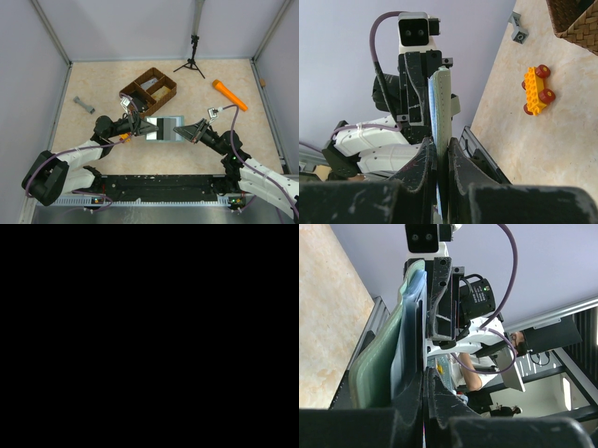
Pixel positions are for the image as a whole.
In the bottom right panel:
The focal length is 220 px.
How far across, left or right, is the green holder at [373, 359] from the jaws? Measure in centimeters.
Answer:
2.3 cm to the left
